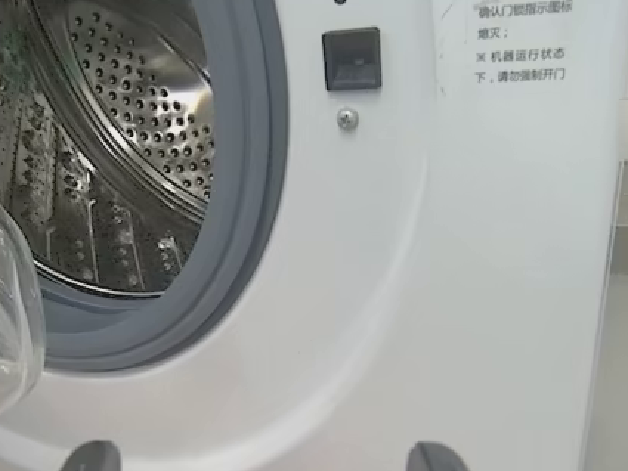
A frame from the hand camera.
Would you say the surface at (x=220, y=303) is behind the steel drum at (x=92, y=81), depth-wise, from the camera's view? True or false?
false
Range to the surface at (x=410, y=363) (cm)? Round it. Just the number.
34
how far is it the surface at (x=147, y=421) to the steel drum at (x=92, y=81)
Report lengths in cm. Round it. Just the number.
49
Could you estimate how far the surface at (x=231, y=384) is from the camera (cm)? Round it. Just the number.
41
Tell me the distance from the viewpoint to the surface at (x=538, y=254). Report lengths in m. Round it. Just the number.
0.30
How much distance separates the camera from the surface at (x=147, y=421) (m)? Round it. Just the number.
0.45
